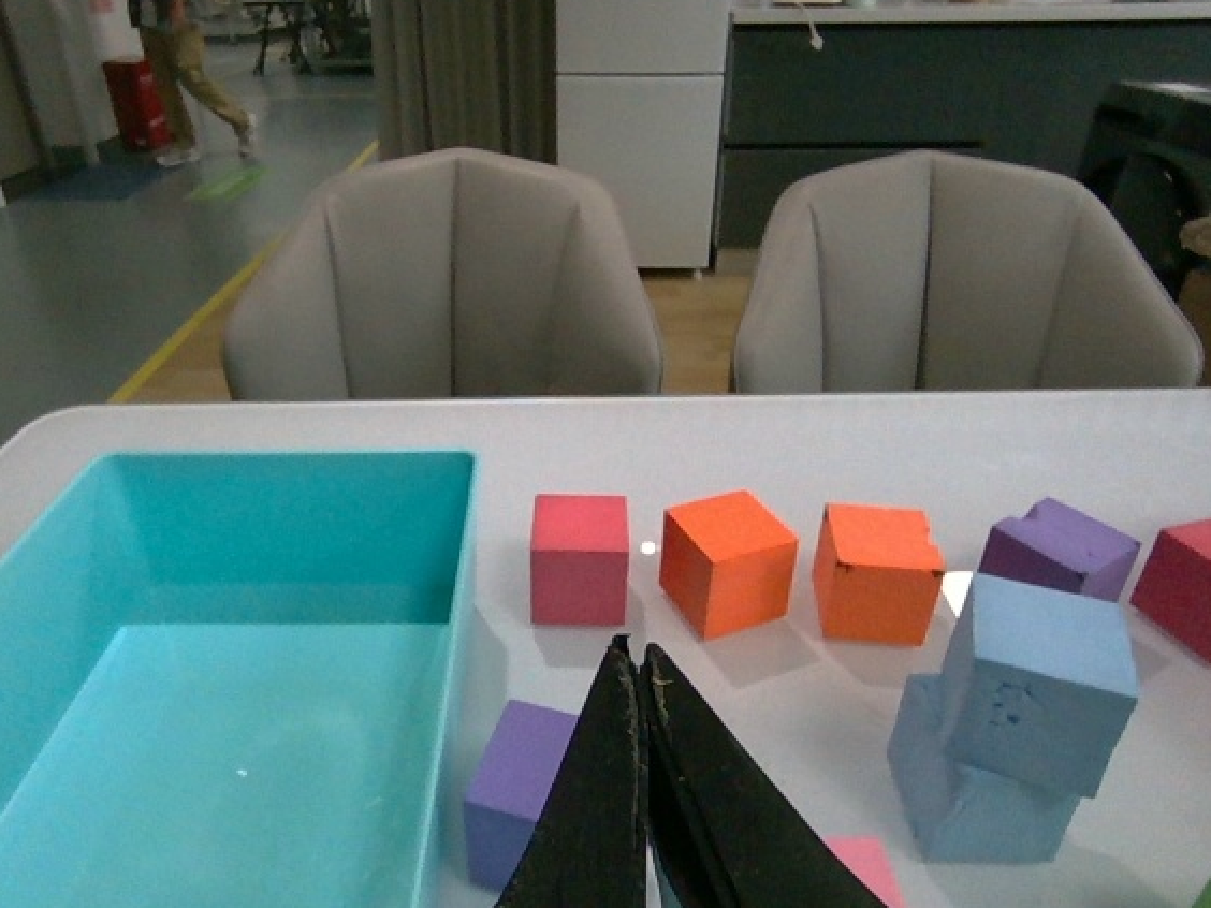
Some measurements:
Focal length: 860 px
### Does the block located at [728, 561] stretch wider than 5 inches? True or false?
False.

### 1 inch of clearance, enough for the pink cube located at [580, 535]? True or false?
False.

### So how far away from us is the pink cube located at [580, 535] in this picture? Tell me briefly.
The camera is separated from the pink cube located at [580, 535] by 20.1 inches.

